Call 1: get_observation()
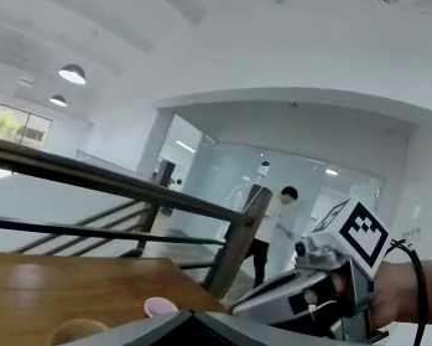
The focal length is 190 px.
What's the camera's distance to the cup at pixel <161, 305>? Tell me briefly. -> It's about 0.32 meters away.
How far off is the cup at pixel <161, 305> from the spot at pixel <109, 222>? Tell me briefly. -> My estimate is 2.00 meters.
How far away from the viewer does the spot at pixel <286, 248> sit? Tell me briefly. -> About 2.92 meters from the camera.
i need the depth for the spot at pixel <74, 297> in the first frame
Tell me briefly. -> About 0.29 meters.
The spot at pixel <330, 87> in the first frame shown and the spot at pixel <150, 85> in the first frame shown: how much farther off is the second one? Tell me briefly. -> Roughly 1.81 meters farther from the camera.
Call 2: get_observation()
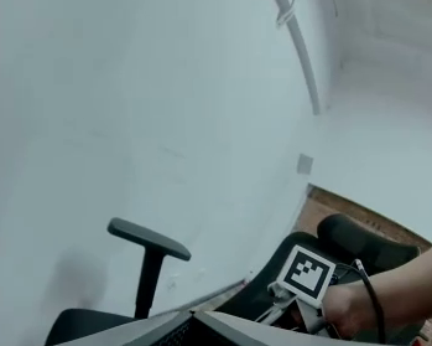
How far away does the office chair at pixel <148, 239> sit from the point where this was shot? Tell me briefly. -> Around 0.46 meters.
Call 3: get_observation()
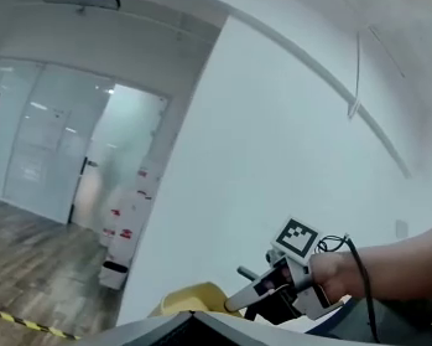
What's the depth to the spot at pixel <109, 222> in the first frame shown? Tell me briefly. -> I'd say 1.94 meters.
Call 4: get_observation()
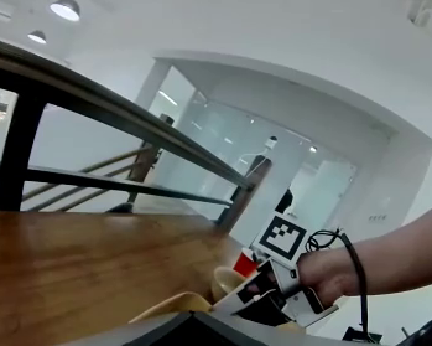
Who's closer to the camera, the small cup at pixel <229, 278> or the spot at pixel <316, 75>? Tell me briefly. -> That would be the small cup at pixel <229, 278>.
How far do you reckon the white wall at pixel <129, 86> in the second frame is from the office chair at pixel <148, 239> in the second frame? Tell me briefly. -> 0.49 meters or so.
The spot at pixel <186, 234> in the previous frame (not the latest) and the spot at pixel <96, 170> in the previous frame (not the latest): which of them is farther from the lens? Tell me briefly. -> The spot at pixel <96, 170> in the previous frame (not the latest) is further.
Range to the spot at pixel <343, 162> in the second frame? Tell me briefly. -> The camera is 1.89 meters from the spot at pixel <343, 162> in the second frame.
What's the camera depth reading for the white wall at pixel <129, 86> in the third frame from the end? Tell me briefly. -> Its depth is about 0.57 meters.
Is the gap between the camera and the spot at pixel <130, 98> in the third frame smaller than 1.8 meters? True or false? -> False
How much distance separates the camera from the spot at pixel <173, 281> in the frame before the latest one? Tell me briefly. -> It's about 0.88 meters away.
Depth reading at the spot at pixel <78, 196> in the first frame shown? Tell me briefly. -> Looks like 1.66 meters.
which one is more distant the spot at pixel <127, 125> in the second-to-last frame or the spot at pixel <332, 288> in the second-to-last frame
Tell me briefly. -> It's the spot at pixel <127, 125> in the second-to-last frame.
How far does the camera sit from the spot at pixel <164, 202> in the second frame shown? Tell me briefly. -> The depth is 0.80 meters.
